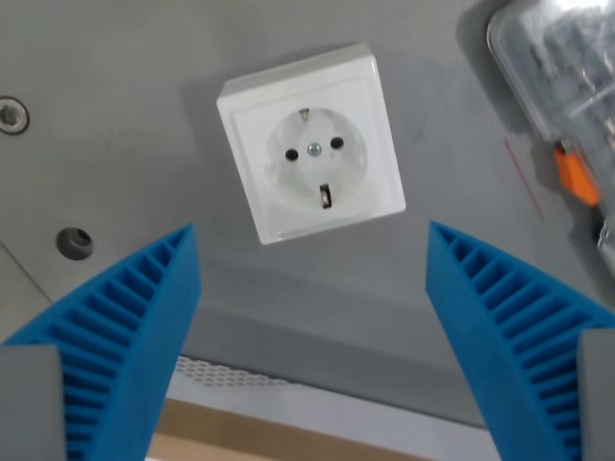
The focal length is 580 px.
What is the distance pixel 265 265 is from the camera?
0.292 meters

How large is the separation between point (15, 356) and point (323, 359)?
0.235 m

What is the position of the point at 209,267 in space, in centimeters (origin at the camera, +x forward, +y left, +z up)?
(29.3, 5.2, -1.6)

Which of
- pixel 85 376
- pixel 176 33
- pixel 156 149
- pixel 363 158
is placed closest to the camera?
pixel 85 376

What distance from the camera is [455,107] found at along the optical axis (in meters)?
0.261

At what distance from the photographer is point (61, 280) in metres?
0.295

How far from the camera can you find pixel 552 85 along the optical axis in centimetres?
24.4

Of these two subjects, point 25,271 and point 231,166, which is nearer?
point 231,166

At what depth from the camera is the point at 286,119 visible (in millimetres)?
227

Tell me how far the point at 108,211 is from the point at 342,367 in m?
0.146

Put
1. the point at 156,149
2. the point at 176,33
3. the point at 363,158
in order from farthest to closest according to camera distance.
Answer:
1. the point at 156,149
2. the point at 176,33
3. the point at 363,158

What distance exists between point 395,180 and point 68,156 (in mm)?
152

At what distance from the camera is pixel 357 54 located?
0.728ft

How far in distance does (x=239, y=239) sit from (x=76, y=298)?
17.9 centimetres

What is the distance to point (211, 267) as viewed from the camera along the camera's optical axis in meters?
0.293

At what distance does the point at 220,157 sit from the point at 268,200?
0.055m

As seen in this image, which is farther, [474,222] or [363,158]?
[474,222]

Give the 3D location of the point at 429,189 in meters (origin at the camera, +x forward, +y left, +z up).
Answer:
(0.277, -0.056, 0.022)

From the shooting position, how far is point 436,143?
0.268 m

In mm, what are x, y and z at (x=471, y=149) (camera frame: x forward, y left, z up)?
(269, -74, 40)

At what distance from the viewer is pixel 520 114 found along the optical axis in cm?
26.3

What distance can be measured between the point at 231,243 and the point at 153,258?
0.518 feet

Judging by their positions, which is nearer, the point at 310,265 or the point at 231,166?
the point at 231,166
